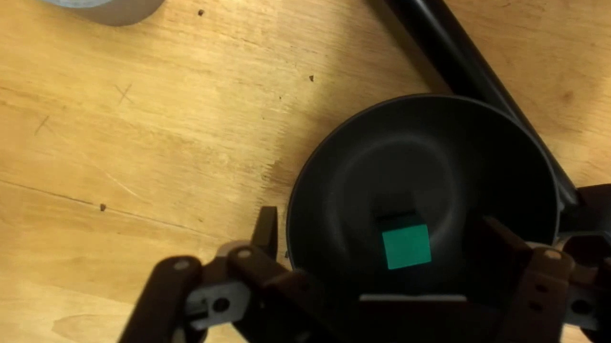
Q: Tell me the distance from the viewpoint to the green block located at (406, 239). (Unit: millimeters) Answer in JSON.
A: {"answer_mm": 255}
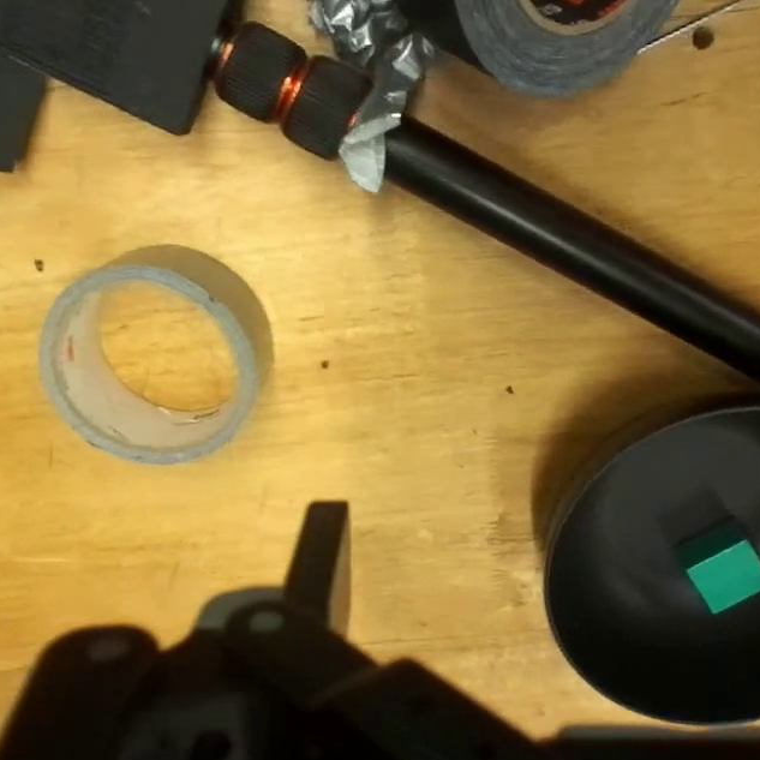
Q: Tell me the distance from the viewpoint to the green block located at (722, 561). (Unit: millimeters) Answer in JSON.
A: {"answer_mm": 439}
